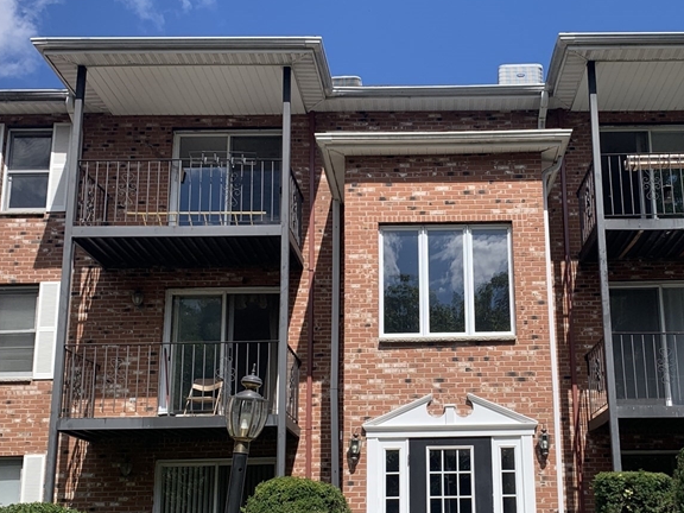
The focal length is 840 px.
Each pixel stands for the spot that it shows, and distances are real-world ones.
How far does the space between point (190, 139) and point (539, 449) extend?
8328 mm

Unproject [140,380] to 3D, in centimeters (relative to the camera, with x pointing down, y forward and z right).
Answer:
(205, 1418, -326)

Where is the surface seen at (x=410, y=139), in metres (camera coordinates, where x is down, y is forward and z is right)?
(-1.78, 13.08, 1.06)

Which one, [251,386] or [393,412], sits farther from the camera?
[393,412]

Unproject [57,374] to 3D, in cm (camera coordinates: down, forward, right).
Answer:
(181, 1326, -425)

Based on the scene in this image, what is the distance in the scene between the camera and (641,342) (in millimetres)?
13641

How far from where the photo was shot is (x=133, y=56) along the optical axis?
1370 cm

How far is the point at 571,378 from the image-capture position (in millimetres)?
13417

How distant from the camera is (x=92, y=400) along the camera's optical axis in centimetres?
1388

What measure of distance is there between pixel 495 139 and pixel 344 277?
313 cm

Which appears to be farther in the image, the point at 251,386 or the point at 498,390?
the point at 498,390

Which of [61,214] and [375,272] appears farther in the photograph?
[61,214]

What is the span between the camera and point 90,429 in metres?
12.9

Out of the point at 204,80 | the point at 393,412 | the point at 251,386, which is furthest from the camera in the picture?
the point at 204,80

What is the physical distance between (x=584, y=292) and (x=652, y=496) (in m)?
4.40

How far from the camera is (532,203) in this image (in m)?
13.0

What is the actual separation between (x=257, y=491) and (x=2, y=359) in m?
6.38

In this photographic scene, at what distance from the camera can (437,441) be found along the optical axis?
1194 centimetres

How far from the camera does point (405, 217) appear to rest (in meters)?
13.1

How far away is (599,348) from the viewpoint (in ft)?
43.0

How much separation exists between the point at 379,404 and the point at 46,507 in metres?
4.64

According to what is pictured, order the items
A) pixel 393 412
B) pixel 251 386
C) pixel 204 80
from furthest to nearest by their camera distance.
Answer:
pixel 204 80
pixel 393 412
pixel 251 386

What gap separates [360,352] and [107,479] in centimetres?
485
